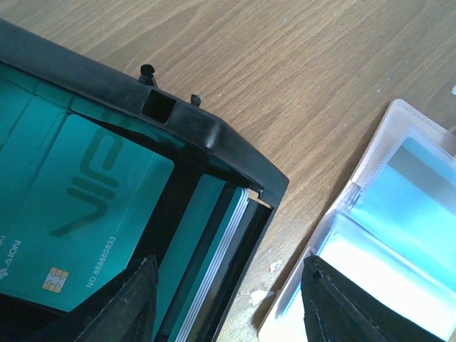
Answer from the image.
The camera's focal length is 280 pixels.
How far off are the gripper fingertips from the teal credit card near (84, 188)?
approximately 3.2 inches
